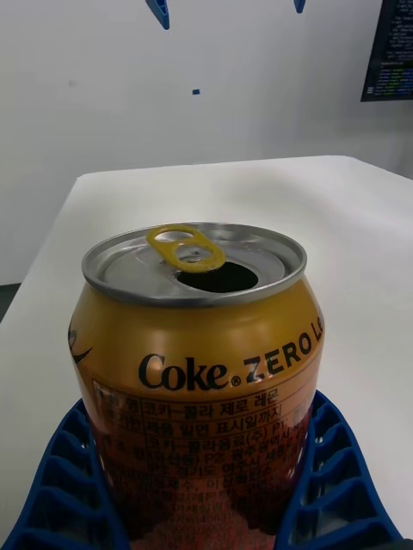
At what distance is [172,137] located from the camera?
150.3cm

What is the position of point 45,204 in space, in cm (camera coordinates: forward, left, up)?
(157.6, 74.0, 34.2)

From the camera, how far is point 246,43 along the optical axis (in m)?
1.35

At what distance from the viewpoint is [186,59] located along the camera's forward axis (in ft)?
4.43

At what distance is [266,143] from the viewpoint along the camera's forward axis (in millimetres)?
1572

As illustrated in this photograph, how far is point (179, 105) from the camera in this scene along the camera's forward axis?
4.716 ft

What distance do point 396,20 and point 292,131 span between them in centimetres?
53.6

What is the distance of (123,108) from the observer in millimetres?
1414

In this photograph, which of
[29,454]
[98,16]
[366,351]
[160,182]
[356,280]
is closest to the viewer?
[29,454]

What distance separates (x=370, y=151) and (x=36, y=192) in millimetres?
1612

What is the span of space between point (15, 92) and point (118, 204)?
3.805ft

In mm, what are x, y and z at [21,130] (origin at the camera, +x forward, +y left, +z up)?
(1394, 755, 616)

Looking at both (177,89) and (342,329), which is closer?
(342,329)

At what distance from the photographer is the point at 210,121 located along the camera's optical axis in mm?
1487

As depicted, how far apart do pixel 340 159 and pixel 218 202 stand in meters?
0.39

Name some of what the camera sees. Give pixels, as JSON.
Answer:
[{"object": "can", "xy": [199, 369]}]

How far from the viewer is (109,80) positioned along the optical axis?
135.2cm

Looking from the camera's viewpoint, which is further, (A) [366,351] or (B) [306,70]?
(B) [306,70]
